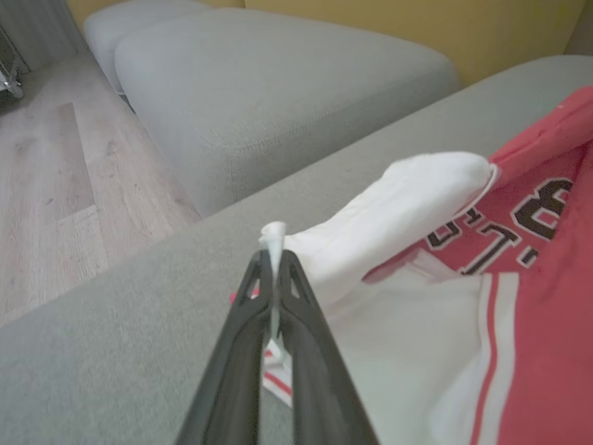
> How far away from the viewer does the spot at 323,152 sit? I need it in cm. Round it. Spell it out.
fifty-one centimetres
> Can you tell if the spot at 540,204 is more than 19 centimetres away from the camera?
yes
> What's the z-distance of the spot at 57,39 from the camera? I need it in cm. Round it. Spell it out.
two hundred forty-two centimetres
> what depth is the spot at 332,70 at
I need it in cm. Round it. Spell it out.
fifty-seven centimetres
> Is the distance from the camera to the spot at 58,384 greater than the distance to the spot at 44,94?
no
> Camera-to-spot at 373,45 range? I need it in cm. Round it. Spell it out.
sixty-six centimetres
